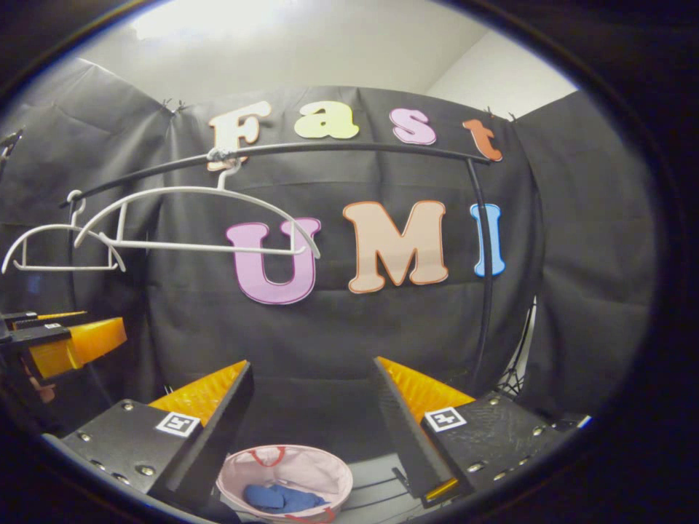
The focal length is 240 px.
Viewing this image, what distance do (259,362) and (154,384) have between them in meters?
0.451

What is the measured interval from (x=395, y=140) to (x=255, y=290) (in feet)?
2.574

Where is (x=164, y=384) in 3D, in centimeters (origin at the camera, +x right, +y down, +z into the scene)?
(-67.4, 53.7, 54.7)

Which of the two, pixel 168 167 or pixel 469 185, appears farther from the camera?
pixel 469 185

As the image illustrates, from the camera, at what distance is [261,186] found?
0.678m

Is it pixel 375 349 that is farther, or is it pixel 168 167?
pixel 375 349

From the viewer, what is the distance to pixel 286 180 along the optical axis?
2.256 feet

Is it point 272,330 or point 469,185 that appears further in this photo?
point 469,185

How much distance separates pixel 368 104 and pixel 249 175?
61.2cm

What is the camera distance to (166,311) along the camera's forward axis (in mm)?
598

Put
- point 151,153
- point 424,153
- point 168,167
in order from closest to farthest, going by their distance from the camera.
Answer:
point 168,167, point 424,153, point 151,153

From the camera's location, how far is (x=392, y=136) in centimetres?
76.1

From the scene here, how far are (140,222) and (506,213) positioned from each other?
4.423 ft

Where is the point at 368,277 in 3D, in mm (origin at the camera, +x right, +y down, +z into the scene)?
(59, 53, 702)

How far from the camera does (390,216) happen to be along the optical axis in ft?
2.351

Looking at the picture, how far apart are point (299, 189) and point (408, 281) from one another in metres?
0.473

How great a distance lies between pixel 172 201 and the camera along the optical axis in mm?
597

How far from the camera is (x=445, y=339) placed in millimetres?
722

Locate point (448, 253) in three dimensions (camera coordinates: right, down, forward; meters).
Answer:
(0.338, -0.033, 0.744)

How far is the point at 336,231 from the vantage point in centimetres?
69.5

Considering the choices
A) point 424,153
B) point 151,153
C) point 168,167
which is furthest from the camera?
point 151,153

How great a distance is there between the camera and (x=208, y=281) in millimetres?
641

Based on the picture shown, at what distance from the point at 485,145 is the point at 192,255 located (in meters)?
1.298
